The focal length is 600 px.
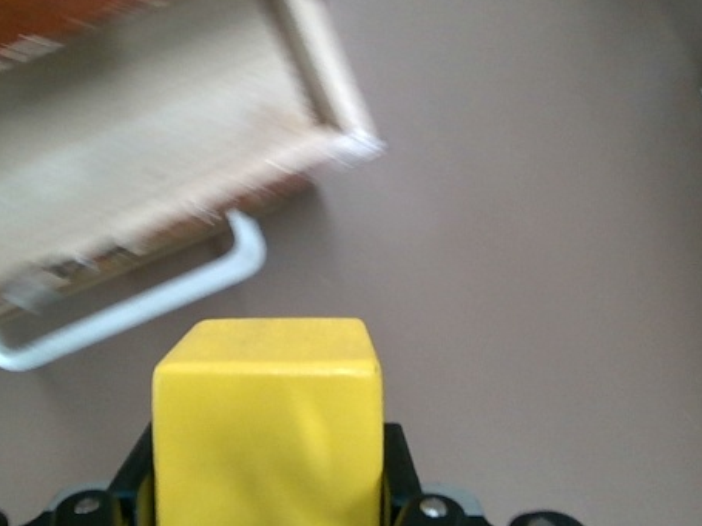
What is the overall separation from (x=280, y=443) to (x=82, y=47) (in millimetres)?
316

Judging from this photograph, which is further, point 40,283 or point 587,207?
point 587,207

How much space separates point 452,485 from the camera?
1.712 ft

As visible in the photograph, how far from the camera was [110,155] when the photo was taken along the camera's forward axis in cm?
36.0

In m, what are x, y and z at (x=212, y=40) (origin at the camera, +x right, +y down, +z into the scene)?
(-0.087, -0.139, 0.364)

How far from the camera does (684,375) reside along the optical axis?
543 millimetres

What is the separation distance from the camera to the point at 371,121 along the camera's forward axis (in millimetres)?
498

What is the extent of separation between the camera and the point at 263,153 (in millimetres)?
372

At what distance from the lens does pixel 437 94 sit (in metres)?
0.504

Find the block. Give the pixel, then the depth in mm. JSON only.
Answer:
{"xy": [266, 443], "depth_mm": 136}

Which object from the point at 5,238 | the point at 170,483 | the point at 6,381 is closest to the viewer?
the point at 170,483

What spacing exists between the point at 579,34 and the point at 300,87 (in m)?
0.285

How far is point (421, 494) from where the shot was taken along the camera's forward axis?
0.123 m

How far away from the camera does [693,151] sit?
534mm

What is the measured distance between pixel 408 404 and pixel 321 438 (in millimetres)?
388

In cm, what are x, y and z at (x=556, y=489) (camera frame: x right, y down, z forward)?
(17.7, 19.6, 53.3)

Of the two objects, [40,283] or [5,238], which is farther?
[5,238]

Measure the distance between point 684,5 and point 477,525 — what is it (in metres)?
0.564
